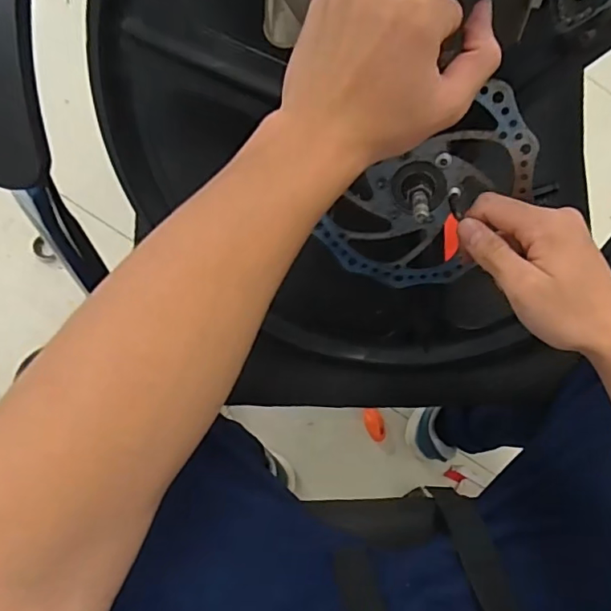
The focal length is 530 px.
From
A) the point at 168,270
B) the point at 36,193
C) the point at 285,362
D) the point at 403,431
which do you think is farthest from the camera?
the point at 403,431

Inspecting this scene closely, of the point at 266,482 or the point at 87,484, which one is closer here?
the point at 87,484

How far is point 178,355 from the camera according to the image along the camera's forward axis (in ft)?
0.710

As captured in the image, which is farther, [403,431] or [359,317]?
[403,431]

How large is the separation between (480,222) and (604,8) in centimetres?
12.2

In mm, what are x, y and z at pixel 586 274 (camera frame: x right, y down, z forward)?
(165, -18, 290)

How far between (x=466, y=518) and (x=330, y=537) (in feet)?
0.405

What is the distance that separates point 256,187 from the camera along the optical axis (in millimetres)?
259

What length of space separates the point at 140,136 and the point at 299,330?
0.614ft

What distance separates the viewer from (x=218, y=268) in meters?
0.240

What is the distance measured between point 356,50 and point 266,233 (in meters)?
0.106

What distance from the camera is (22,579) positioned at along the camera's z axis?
173 millimetres

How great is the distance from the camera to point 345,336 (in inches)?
19.58

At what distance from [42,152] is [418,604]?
41.7 centimetres

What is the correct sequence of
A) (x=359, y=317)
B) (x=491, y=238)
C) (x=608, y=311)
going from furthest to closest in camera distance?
1. (x=359, y=317)
2. (x=491, y=238)
3. (x=608, y=311)

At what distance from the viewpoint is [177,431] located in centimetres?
21.6

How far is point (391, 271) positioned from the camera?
1.293 ft

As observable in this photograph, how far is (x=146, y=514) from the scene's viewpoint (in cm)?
21.3

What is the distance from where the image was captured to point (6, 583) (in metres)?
0.171

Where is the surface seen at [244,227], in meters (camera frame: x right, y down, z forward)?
(-0.024, -0.032, 0.251)

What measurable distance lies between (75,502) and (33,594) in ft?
0.097

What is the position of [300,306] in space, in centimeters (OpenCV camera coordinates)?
(0.0, 0.4, 48.1)

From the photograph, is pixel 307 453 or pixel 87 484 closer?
pixel 87 484
